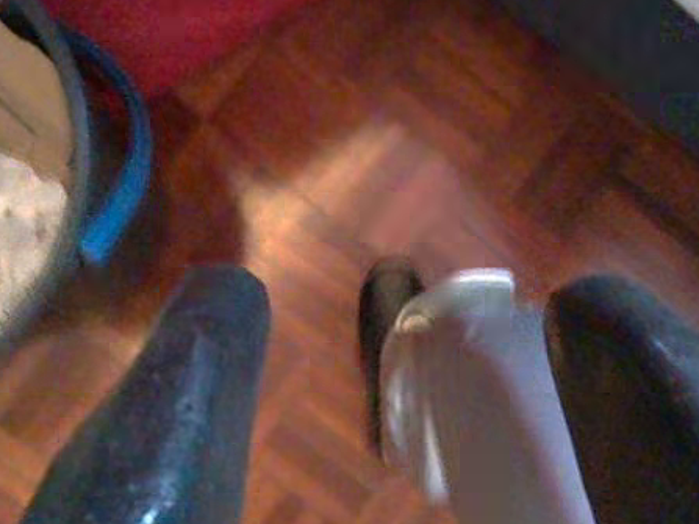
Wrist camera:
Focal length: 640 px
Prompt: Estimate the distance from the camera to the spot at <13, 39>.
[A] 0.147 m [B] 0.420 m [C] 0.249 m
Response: [B] 0.420 m

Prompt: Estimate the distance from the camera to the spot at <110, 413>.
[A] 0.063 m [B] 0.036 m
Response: [A] 0.063 m

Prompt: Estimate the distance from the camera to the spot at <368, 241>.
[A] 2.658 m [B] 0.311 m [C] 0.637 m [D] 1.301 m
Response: [C] 0.637 m

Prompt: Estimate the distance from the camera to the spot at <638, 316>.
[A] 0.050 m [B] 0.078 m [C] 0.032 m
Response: [B] 0.078 m

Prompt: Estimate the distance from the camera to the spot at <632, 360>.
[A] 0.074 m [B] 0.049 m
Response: [A] 0.074 m

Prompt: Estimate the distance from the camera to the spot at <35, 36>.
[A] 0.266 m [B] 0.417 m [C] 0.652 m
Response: [B] 0.417 m

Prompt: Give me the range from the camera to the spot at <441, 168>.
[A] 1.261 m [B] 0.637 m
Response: [B] 0.637 m

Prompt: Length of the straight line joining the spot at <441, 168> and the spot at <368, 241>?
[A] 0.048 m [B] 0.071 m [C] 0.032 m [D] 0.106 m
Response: [D] 0.106 m

